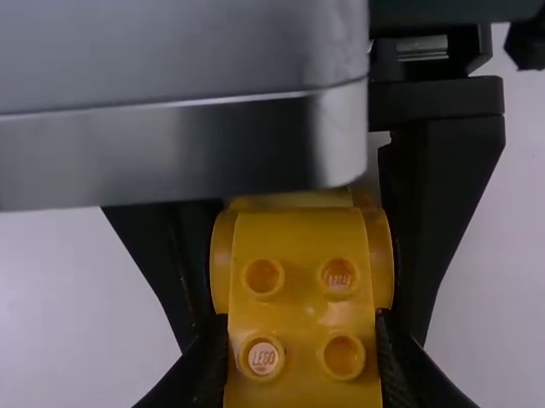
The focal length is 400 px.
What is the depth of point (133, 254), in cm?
10.0
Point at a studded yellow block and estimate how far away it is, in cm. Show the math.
Position in the image: (302, 268)
Edges: (216, 308), (375, 308)
Apparent span = 375 - 216 = 159 px
Real span ≈ 3.7 cm
Distance from the camera = focal length × real span / apparent span = 400 × 3.7 / 159 = 9.3 cm
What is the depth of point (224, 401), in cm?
8.0
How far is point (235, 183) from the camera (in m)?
0.048
